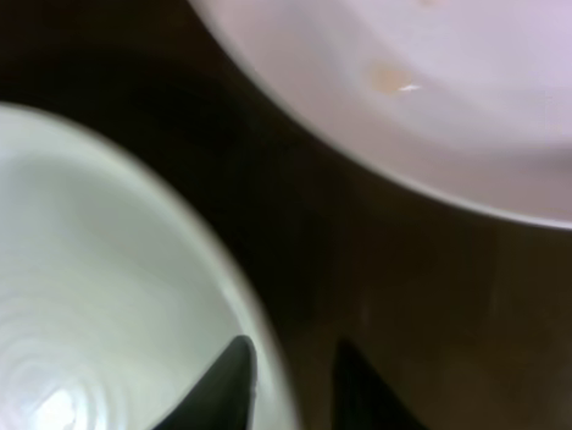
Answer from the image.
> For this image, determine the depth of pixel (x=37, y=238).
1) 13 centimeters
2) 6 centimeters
1
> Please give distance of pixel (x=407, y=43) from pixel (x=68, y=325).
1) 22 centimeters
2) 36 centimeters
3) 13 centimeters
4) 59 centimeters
3
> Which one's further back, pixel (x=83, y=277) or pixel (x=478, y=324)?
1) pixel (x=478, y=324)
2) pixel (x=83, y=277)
2
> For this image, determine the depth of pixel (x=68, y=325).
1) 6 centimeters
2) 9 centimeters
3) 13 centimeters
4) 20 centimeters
3
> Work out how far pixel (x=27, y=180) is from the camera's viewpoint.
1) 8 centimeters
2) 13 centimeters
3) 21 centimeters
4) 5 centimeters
2
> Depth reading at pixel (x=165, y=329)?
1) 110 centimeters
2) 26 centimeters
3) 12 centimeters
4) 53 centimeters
3
